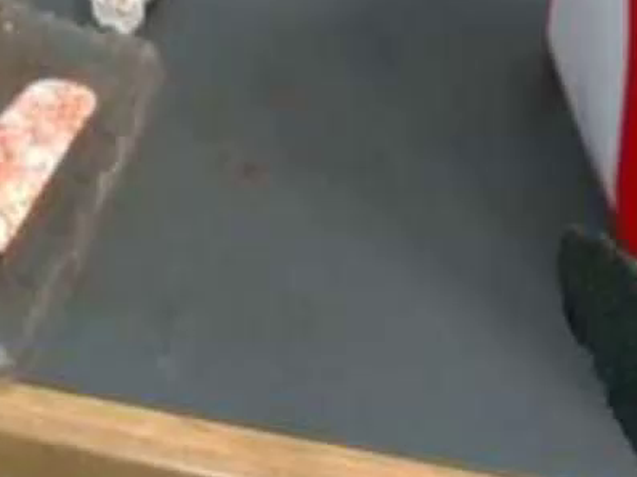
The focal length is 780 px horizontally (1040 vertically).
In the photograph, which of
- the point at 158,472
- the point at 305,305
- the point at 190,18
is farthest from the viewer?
the point at 190,18

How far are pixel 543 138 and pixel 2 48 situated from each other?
287 millimetres

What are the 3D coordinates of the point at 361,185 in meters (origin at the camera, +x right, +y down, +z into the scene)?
(0.019, -0.019, 0.378)

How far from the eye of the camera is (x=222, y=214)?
0.35 meters

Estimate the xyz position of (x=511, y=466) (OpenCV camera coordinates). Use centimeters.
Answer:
(6.3, 5.7, 27.8)

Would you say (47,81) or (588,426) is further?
(47,81)

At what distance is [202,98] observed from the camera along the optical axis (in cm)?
41.6

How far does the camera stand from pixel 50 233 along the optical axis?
32.1cm

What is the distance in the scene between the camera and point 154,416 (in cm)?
27.3

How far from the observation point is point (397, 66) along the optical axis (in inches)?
18.20

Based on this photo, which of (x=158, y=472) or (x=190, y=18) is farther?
(x=190, y=18)

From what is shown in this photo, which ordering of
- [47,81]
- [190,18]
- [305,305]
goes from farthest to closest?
1. [190,18]
2. [47,81]
3. [305,305]

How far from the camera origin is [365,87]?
0.44 metres

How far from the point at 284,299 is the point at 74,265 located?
0.284 ft

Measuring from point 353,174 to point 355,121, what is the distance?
40 mm

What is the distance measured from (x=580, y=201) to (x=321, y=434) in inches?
6.77

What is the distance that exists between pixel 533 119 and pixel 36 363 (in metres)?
0.28

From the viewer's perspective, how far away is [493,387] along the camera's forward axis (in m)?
0.30

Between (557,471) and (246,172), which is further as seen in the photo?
(246,172)

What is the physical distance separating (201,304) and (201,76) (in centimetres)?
14.9

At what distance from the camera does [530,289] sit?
1.113 ft

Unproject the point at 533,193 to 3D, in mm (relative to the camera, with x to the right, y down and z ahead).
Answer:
(98, -16, 387)

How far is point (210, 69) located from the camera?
439mm
